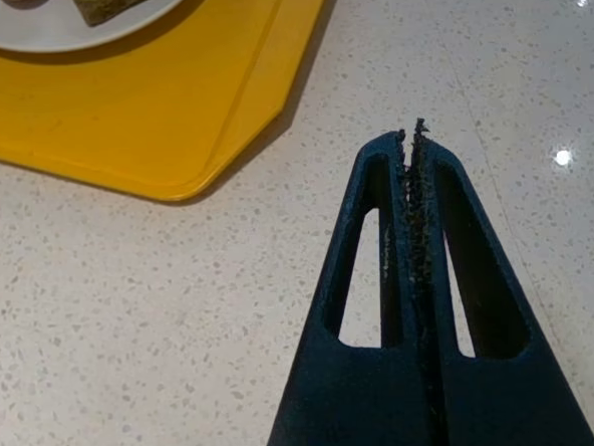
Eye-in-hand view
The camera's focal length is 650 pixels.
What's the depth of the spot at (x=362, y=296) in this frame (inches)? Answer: 13.0 in or so.
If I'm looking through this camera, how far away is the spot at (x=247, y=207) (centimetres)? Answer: 35.4 cm, roughly.
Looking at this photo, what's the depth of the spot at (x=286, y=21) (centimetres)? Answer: That's 40.4 cm.
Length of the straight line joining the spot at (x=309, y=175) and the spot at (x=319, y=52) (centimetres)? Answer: Around 9.4 cm.
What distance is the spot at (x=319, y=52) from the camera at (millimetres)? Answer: The spot at (x=319, y=52) sits about 408 mm away.
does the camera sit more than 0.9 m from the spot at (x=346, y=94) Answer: no
